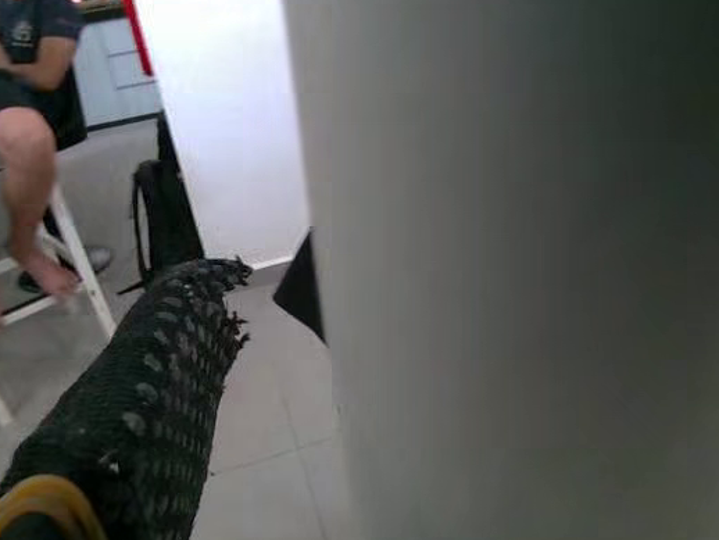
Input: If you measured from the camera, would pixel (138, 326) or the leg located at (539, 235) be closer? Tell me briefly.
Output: The leg located at (539, 235) is in front.
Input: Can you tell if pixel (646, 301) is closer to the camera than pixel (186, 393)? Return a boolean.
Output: True
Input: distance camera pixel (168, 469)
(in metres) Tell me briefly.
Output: Estimated at 0.060 meters.
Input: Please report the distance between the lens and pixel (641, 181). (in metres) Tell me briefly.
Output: The camera is 0.041 meters from pixel (641, 181).
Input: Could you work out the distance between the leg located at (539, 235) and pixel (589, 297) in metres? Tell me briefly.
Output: 0.006 meters or so.
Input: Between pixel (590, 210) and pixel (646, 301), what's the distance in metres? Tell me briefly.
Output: approx 0.009 meters
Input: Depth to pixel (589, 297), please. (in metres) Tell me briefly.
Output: The camera is 0.044 meters from pixel (589, 297).
